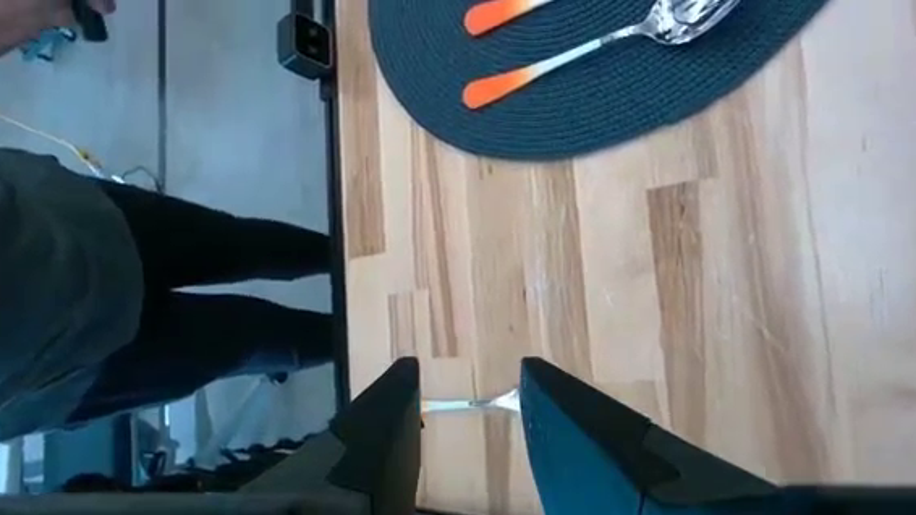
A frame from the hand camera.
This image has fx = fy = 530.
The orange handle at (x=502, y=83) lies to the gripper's right.
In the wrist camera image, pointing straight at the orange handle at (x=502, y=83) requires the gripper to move up.
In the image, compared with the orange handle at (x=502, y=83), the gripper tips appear lower.
